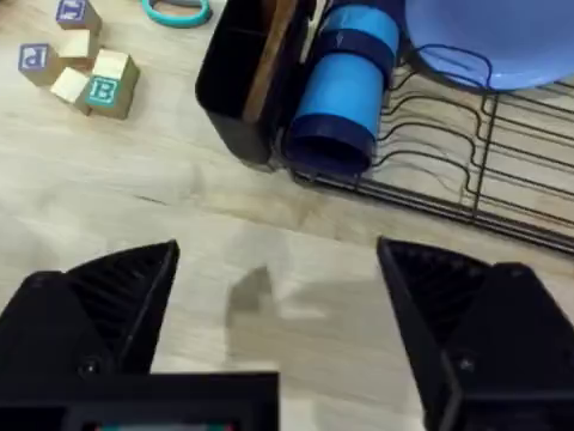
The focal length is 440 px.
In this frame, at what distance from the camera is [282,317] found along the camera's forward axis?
1.318 ft

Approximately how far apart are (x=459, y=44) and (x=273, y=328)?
0.31 m

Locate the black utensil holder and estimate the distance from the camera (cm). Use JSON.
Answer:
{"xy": [237, 72], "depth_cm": 36.8}

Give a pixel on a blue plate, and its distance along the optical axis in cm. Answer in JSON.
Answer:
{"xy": [518, 42], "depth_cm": 39.9}

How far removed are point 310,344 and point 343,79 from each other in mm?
232

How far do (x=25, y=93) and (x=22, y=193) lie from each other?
110mm

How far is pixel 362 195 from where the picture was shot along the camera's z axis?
0.43 meters

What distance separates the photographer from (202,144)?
438 mm

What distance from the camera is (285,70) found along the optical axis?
1.119 feet

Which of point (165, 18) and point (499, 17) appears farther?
point (165, 18)

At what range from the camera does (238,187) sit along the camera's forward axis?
1.406ft

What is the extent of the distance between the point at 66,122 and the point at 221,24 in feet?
0.72

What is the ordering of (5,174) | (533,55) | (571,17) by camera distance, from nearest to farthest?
(571,17) < (533,55) < (5,174)

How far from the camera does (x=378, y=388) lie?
1.278 feet

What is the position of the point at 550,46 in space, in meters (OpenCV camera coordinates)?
(0.233, -0.150, 0.392)

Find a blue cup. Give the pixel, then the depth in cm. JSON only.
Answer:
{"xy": [344, 84], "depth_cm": 35.5}

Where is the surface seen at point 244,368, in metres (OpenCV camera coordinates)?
(-0.038, 0.137, 0.392)

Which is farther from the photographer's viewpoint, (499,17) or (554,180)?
(554,180)

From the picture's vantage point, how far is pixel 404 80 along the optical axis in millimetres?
450

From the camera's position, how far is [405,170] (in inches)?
17.01
